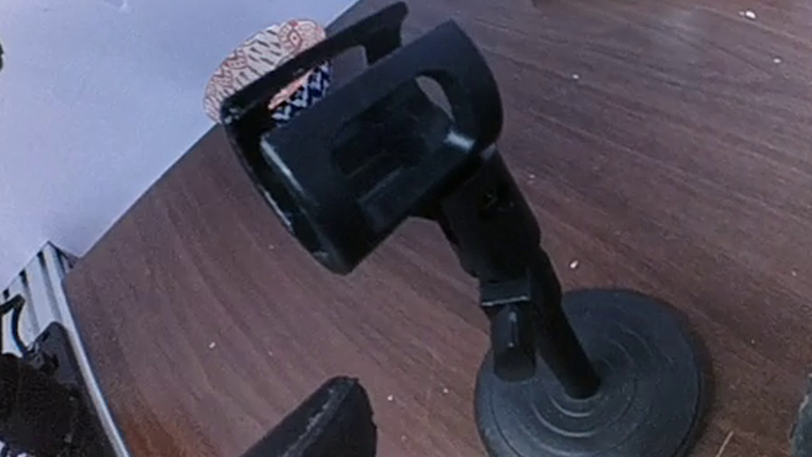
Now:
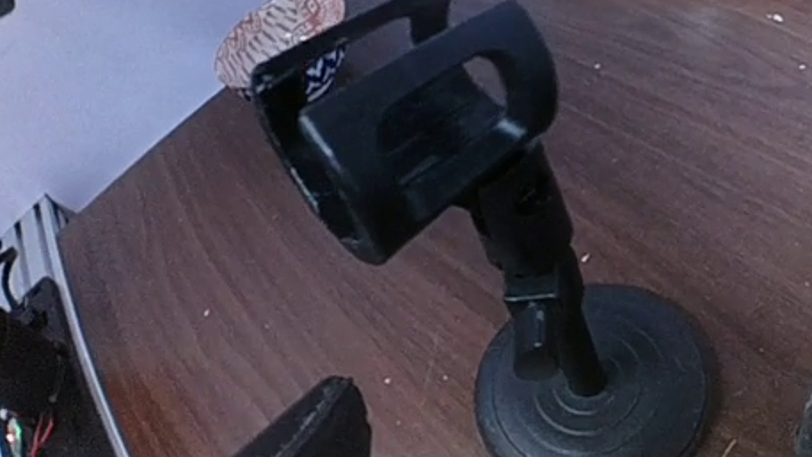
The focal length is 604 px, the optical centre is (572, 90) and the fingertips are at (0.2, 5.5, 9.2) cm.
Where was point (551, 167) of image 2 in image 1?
[511, 175]
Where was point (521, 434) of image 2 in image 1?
[521, 440]
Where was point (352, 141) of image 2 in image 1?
[308, 161]
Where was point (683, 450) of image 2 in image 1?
[680, 445]
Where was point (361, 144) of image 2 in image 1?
[317, 163]
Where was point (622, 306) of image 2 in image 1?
[612, 309]
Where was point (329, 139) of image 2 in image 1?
[287, 160]
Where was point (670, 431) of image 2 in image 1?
[666, 426]
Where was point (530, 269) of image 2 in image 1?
[503, 274]
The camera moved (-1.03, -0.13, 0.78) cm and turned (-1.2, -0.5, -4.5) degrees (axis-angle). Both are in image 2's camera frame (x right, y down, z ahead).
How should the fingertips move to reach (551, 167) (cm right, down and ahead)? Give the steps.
In image 1: (511, 175)
Lens distortion: small
Without the rotation = (511, 175) rotated by (1.2, 0.5, 4.5) degrees = (511, 157)
Disparity in x = 511 - 551 = -40 px
Pixels from centre = 511 - 572 = -61 px
Depth = (focal length * move right - pixels from centre * move ahead) / disparity = (604 * (-1.03) - (-61) * 0.78) / (-40) = (-622.12 - (-47.58)) / (-40) = -574.54 / (-40) = 14.4 cm
Right of the camera = (x - centre x) * depth / focal length = (551 - 572) * 14.4 / 604 = -0.5 cm
Down from the camera = (y - centre y) * depth / focal length = (167 - 90) * 14.4 / 604 = 1.8 cm
From the fingertips = (right, down, depth) - fingertips = (-0.5, 1.8, 14.4) - (0.2, 5.5, 9.2) = (-0.7, -3.7, 5.2) cm
Is that point where the fingertips would close? no
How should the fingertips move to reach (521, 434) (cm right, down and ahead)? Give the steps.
In image 1: (521, 440)
Lens distortion: too large to triangulate
Estimated depth ≈ 24.2 cm
Right of the camera ≈ -2.3 cm
Down from the camera ≈ 15.6 cm
From the fingertips = (right, down, depth) - fingertips = (-2.3, 15.6, 24.2) - (0.2, 5.5, 9.2) = (-2.5, 10.1, 15.0) cm
Is that point where the fingertips would close? no
